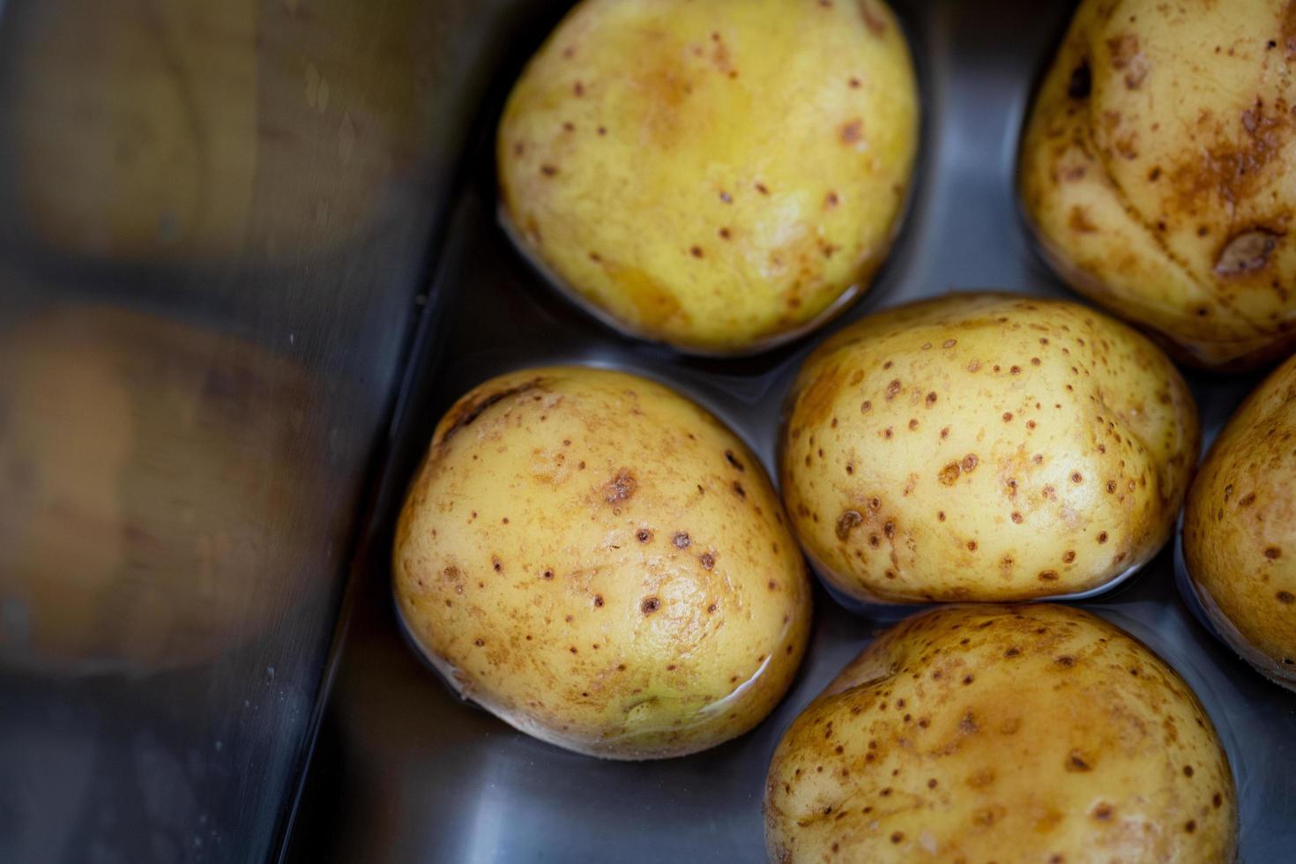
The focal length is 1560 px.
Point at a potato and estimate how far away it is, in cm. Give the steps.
Position in the image: (986, 450)
Opposite edges: (780, 465), (1196, 434)
Size in the image = √((1196 − 780)² + (465 − 434)²) = 417 px
Physical size ≈ 6.9 cm
Depth = focal length × physical size ÷ size in the image = 1560 × 6.9 ÷ 417 = 25.8 cm
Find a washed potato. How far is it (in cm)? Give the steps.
Position in the image: (603, 566)
Opposite edges: (432, 442), (782, 695)
Size in the image = √((782 − 432)² + (695 − 442)²) = 432 px
Physical size ≈ 7.3 cm
Depth = focal length × physical size ÷ size in the image = 1560 × 7.3 ÷ 432 = 26.4 cm
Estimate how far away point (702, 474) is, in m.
0.27
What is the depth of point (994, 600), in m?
0.26
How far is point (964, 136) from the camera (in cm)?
32.7
